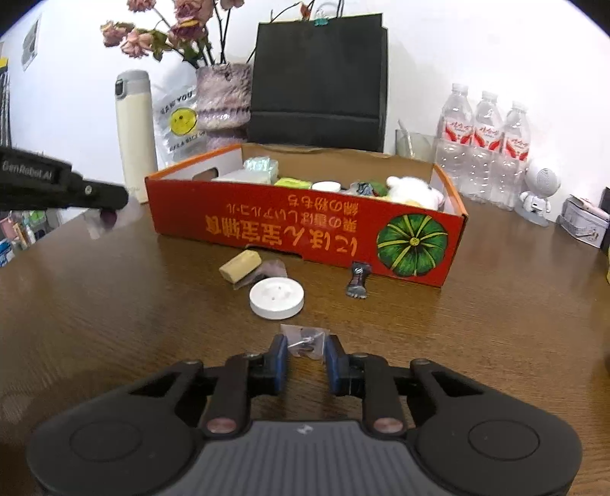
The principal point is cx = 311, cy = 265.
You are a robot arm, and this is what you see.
Q: Where is the white round lid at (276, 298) located with respect to the camera? Answer as x, y, z in centimeters, with axes x right, y down, z forward.
A: -2.2, 1.7, 20.6
